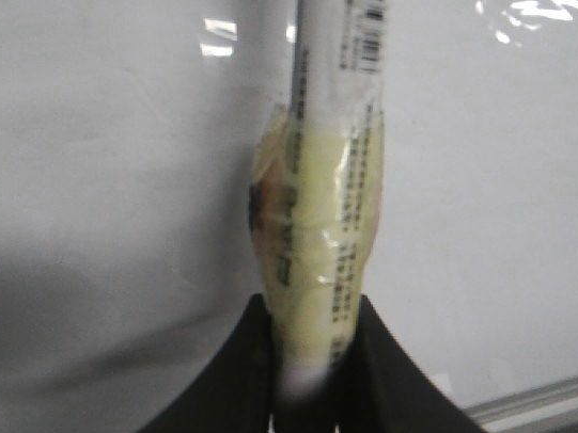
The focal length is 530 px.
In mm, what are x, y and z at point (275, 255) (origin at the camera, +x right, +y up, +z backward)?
(-2, -7, -94)

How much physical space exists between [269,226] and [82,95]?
5.8 centimetres

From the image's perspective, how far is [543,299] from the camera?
0.591ft

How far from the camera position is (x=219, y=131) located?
0.131m

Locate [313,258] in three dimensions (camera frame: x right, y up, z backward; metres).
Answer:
(0.004, -0.007, -0.090)

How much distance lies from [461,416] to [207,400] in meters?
0.035

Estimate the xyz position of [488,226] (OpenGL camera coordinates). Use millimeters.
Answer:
(62, -3, -162)

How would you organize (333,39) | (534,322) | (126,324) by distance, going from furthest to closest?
(534,322) > (126,324) > (333,39)

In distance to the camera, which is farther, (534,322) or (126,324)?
(534,322)

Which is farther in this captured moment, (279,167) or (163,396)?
(163,396)

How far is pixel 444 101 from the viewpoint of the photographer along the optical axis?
0.465 ft

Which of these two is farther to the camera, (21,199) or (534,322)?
(534,322)

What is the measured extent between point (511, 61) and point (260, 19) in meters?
0.071

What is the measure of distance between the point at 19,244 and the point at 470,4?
12.7cm

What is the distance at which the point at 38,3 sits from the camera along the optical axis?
11.1 centimetres

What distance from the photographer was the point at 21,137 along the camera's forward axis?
121 mm

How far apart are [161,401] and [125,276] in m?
0.042

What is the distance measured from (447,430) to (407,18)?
99 millimetres

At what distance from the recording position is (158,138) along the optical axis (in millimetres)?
128

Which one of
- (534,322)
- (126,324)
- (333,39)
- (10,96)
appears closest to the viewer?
(333,39)

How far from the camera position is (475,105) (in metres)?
0.144

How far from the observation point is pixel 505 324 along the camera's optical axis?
0.181 metres

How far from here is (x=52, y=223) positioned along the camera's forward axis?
13.1 centimetres
